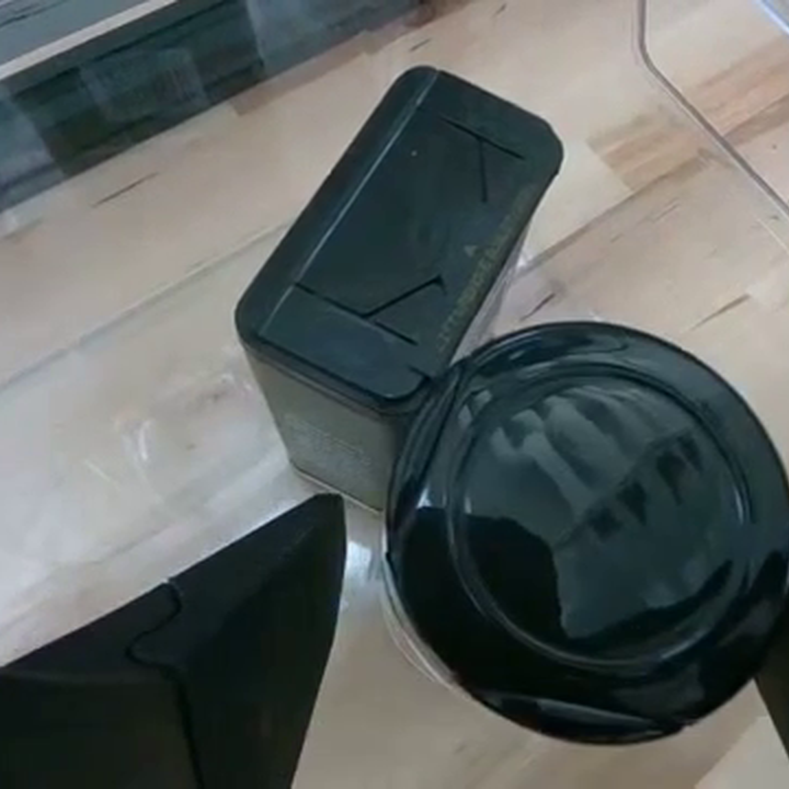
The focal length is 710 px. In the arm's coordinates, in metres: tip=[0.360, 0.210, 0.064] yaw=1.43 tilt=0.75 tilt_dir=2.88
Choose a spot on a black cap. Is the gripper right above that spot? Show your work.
Black cap: at (595, 518)
Where the gripper would land: (541, 525)
Gap right in the picture: about -0.001 m
Gap up in the picture: about -0.007 m
Picture right, in the arm's axes = (cos(yaw), sin(yaw)) = (cos(1.43), sin(1.43)) = (0.140, 0.990)
Picture up, in the arm's axes = (-sin(yaw), cos(yaw)) = (-0.990, 0.140)
Move = gap right * picture right + gap up * picture up = -0.001 * (0.140, 0.990) + (-0.007) * (-0.990, 0.140) = (0.007, -0.002) m
New position = tip + move = (0.360, 0.210) + (0.007, -0.002) = (0.367, 0.208) m
Length of the move = sqrt(0.007^2 + (-0.002)^2) = 0.007 m
Lined up (within 0.02 m)? 0.007 < 0.02, so yes
